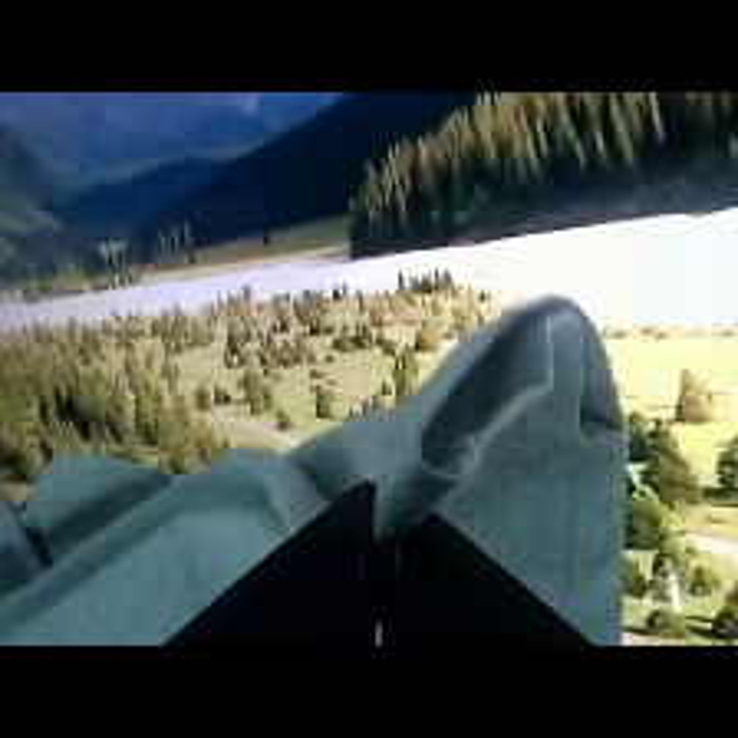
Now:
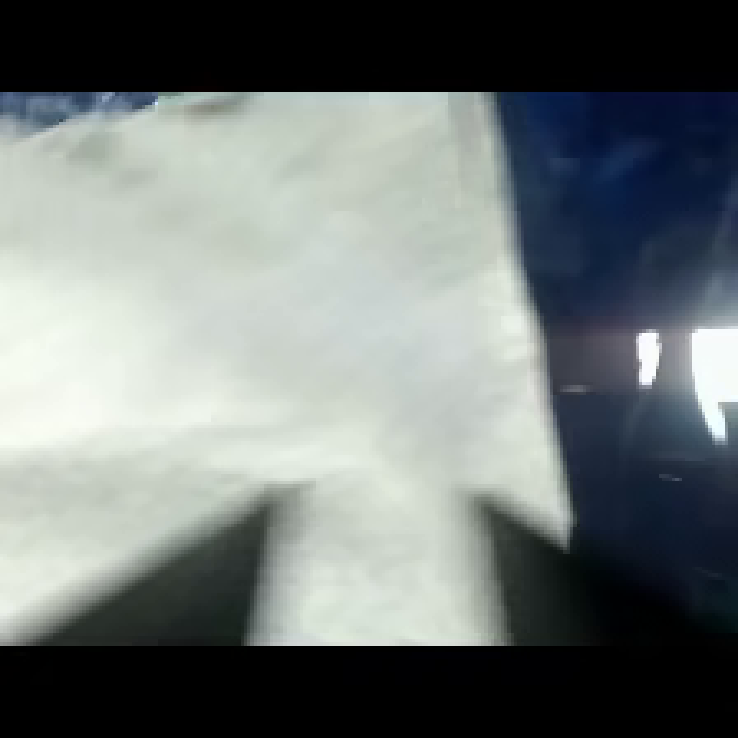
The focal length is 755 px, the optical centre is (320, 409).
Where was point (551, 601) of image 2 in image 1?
on the gripper
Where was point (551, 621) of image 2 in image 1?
on the gripper
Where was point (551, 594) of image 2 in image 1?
on the gripper
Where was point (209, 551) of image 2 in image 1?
on the gripper
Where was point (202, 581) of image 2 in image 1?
on the gripper
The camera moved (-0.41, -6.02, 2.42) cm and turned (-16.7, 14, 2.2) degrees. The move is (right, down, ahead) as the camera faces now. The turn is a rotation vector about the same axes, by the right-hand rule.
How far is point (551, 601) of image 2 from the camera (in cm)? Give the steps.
Same point in image 1: it moves with the camera, so can't triangulate
Estimated depth: about 11.9 cm
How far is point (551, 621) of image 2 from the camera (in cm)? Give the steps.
Same point in image 1: it moves with the camera, so can't triangulate
Estimated depth: about 11.9 cm
